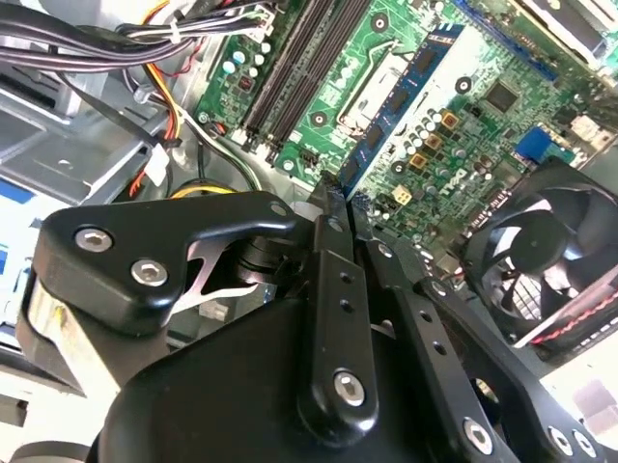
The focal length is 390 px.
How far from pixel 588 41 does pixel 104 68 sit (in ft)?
0.812

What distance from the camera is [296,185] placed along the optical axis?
319 millimetres

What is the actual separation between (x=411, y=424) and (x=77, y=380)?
0.062m

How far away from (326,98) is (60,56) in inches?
6.40

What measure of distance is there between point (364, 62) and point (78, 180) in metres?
0.193

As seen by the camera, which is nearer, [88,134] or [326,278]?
[326,278]

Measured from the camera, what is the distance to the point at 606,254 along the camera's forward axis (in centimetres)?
18.9

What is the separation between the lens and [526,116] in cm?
28.2

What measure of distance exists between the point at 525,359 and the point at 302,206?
0.173 m

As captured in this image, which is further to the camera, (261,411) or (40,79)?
(40,79)

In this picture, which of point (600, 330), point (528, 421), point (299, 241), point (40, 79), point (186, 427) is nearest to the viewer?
point (186, 427)

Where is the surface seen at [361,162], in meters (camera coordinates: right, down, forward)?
(0.023, -0.028, 0.161)

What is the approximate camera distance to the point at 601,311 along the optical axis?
18.7 cm

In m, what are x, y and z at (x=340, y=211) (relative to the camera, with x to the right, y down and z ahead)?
(0.012, -0.006, 0.139)

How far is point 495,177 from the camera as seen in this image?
307 mm

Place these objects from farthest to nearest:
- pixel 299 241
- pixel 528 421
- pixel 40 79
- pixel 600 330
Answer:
1. pixel 40 79
2. pixel 600 330
3. pixel 299 241
4. pixel 528 421

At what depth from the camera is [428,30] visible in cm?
25.1

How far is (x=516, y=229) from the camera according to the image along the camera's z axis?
0.840 feet

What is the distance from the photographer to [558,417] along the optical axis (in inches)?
3.29

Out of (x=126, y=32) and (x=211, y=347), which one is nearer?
(x=211, y=347)

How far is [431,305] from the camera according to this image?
98 millimetres

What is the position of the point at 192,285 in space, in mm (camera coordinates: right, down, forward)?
(-28, 14, 93)

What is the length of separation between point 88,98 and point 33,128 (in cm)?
3.2
